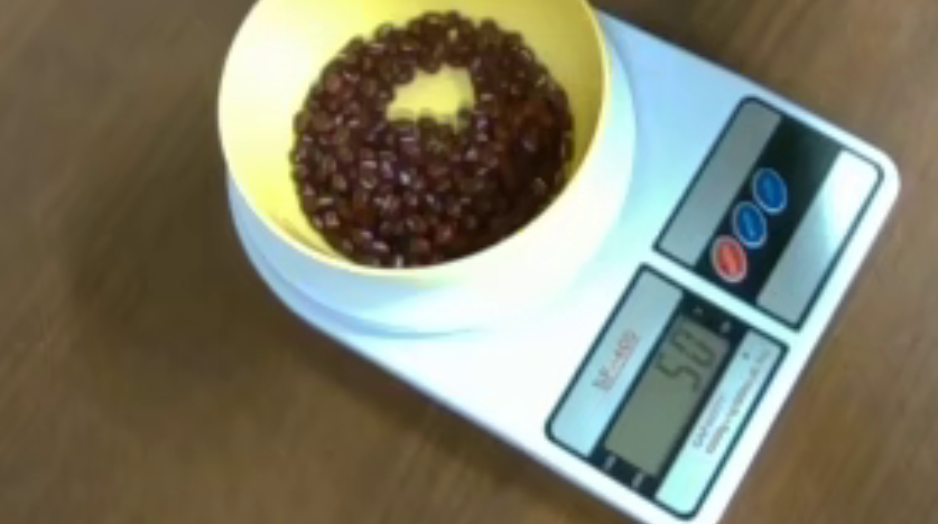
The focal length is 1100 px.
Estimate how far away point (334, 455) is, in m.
0.383
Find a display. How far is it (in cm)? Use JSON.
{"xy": [647, 434], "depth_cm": 35.4}
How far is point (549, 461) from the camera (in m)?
0.353
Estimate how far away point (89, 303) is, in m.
0.414
